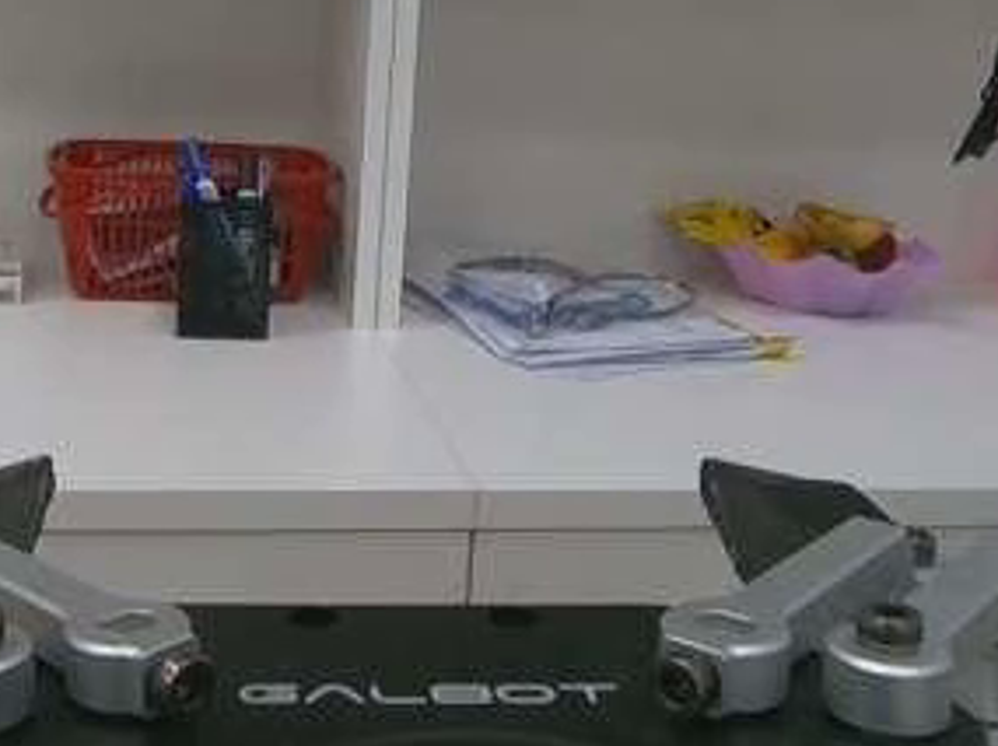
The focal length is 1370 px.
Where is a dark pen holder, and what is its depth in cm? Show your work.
Position in the image: (225, 285)
Endpoints: (224, 201), (224, 337)
Size in the image = 337 − 201 = 136 px
Physical size ≈ 10.8 cm
Distance from the camera = focal length × physical size ÷ size in the image = 1370 × 10.8 ÷ 136 = 108.8 cm
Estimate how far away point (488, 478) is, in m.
0.806
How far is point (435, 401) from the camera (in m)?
0.944
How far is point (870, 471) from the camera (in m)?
0.854
